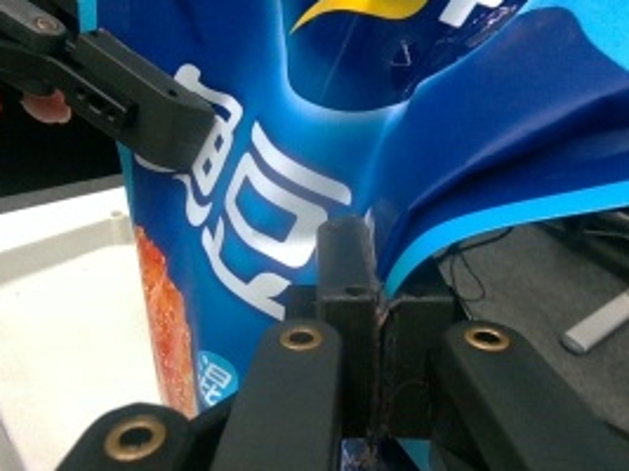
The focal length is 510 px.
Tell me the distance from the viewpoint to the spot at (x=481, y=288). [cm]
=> Estimated at 158.8 centimetres.
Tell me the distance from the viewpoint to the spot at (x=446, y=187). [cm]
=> Estimated at 8.2 centimetres.
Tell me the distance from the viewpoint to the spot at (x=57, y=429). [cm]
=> Estimated at 37.7 centimetres.
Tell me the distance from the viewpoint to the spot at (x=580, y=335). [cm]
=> Estimated at 142.6 centimetres.
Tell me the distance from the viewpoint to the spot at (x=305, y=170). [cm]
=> Estimated at 11.4 centimetres.
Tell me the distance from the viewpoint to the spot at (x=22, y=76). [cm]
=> Estimated at 13.9 centimetres.
